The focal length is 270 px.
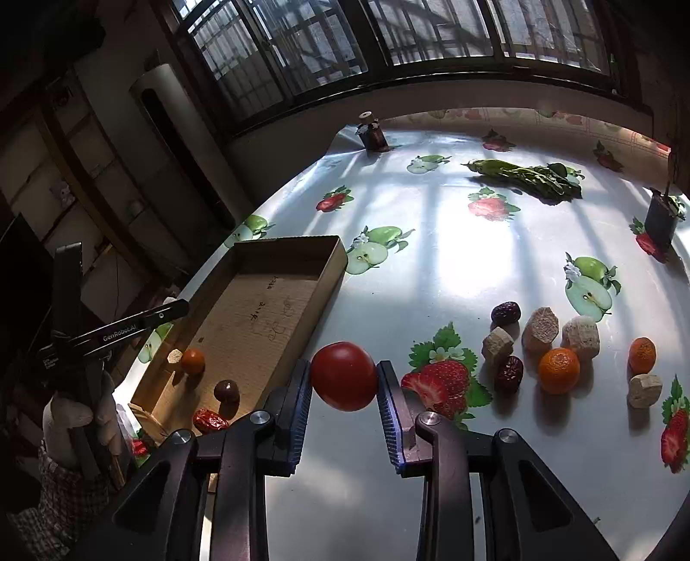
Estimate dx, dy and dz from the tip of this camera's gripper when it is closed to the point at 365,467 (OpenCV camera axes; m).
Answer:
(0.018, 0.090, 0.039)

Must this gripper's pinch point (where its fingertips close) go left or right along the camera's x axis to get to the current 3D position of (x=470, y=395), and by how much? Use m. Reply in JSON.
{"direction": "right", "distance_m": 0.098}

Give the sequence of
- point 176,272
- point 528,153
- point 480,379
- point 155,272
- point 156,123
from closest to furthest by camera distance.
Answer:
1. point 480,379
2. point 528,153
3. point 156,123
4. point 155,272
5. point 176,272

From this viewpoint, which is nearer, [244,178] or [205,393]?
[205,393]

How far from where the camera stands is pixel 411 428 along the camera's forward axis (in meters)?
0.074

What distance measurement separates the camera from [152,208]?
1509 mm

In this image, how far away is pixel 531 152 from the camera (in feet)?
1.193

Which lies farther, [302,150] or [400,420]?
[302,150]

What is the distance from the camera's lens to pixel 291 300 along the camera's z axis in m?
0.313

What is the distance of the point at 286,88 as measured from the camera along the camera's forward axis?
1255mm

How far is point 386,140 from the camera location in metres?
0.577

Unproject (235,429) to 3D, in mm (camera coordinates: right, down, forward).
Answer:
(-33, 41, 72)

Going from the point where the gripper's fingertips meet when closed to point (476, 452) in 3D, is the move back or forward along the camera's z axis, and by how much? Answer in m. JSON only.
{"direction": "back", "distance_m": 0.065}

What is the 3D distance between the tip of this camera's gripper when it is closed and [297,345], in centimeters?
12.2

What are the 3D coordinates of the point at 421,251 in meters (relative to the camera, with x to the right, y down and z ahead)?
(0.093, -0.054, 0.291)

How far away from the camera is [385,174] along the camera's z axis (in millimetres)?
458

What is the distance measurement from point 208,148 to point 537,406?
2108 mm

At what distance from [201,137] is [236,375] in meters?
1.914

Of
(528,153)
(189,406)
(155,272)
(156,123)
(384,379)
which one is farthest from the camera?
(155,272)

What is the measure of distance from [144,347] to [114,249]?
1.737 m

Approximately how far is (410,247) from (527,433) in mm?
233

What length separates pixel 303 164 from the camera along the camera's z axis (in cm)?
155.6

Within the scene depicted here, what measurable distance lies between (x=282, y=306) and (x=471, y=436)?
0.267 m

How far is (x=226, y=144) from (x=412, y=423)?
7.228ft

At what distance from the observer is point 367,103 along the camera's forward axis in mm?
1045

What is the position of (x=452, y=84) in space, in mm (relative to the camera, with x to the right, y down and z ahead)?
(477, -911, 777)

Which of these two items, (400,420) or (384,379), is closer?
(400,420)
